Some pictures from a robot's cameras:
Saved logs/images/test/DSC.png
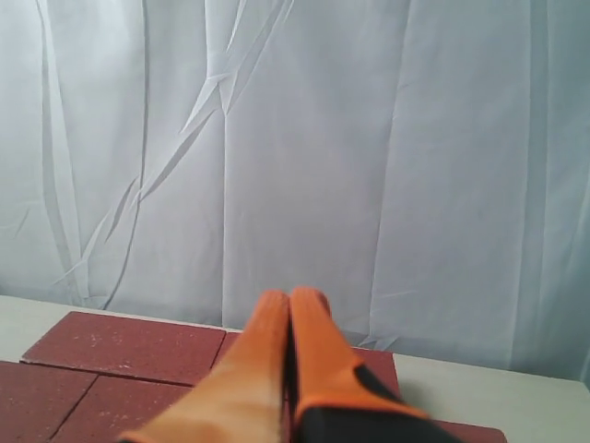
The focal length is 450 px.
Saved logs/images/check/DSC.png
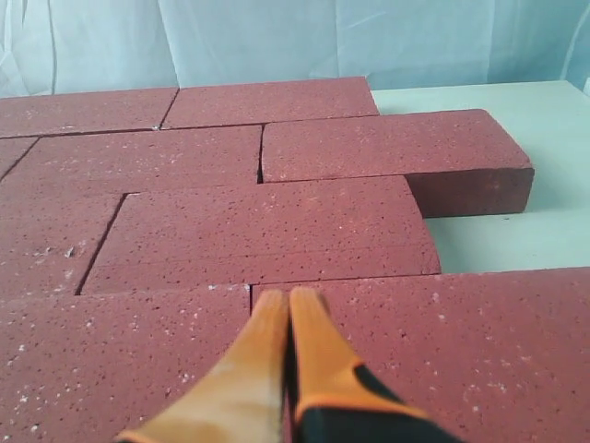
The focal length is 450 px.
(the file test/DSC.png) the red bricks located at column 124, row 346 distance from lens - 606 mm
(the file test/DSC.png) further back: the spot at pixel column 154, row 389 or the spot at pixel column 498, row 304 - the spot at pixel column 498, row 304
